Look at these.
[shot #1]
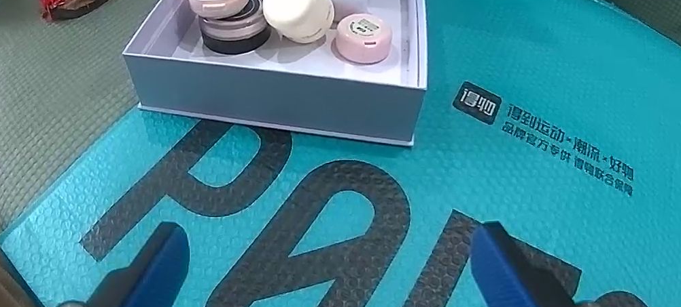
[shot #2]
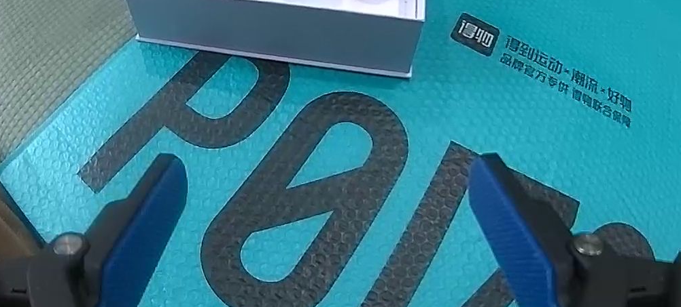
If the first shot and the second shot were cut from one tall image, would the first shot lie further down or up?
up
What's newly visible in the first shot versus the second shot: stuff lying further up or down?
up
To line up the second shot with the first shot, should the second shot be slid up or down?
down
